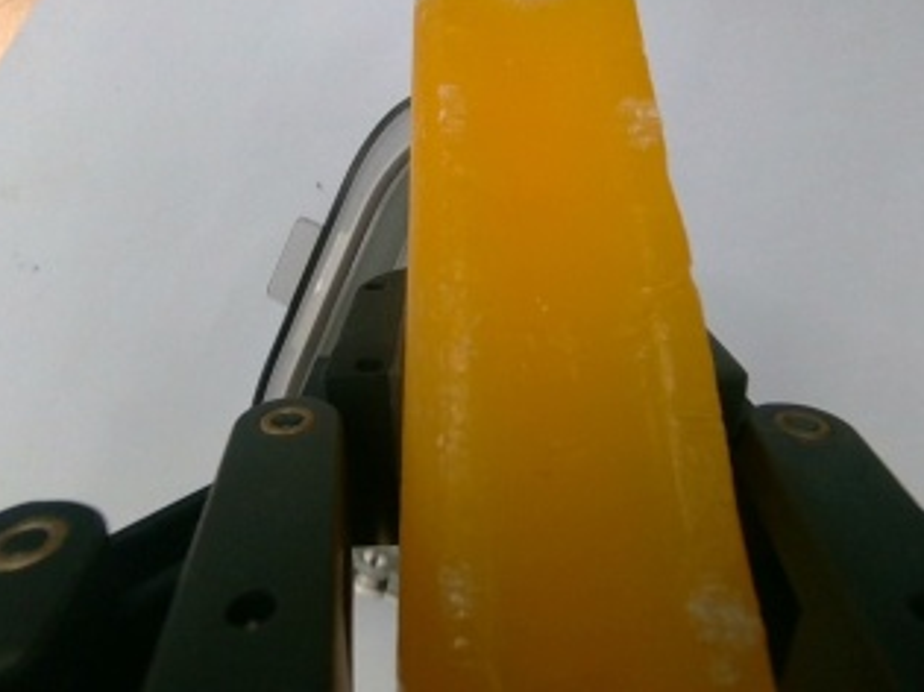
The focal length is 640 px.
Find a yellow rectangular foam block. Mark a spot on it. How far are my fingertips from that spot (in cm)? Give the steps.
Where the fingertips would meet: pixel (494, 312), depth ≈ 10.8 cm
Yellow rectangular foam block: pixel (576, 579), depth ≈ 6.5 cm
Forward = object depth - fingertip depth = 6.5 - 10.8 = -4.3 cm
Right of the fingertips ≈ 0.6 cm
Down from the fingertips ≈ 2.9 cm
Distance = sqrt(forward^2 + right^2 + down^2) = sqrt((-4.3)^2 + 0.6^2 + 2.9^2) = 5.2 cm
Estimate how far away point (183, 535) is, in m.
0.073
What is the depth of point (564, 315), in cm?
7.5
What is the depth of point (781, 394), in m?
0.199
